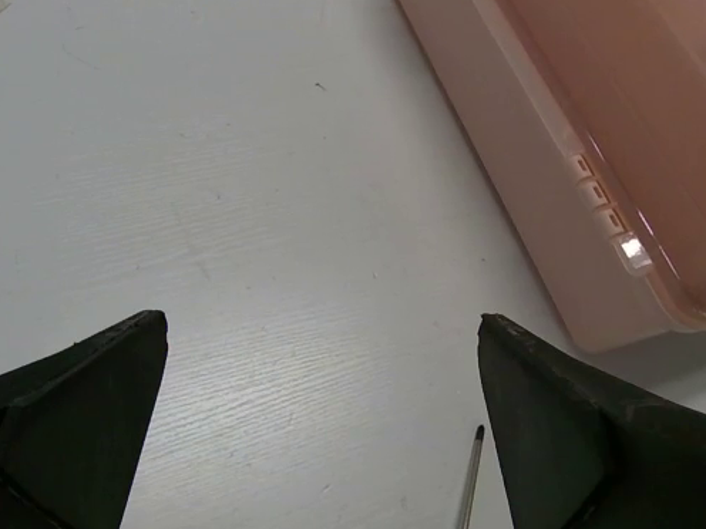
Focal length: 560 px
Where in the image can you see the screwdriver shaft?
(467, 505)

